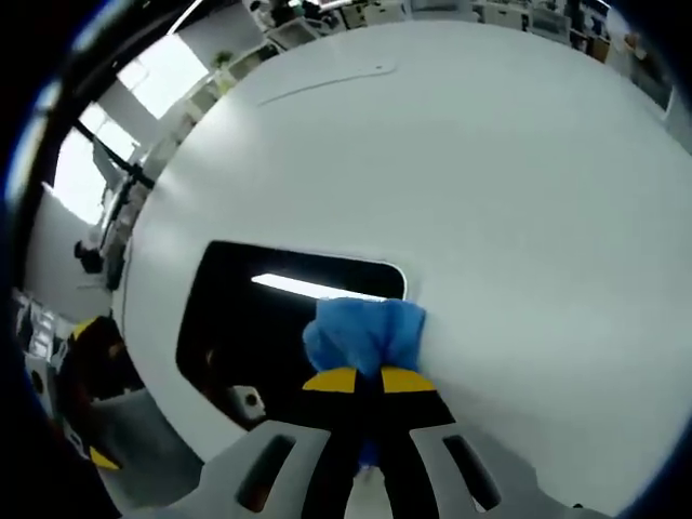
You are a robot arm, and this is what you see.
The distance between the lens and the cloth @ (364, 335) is 10.7 cm.
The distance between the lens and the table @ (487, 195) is 15.1 cm.
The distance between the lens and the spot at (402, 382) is 9.0 cm.
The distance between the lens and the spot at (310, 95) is 29.9 cm.
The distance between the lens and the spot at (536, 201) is 13.5 cm.
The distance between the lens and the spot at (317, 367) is 12.0 cm.
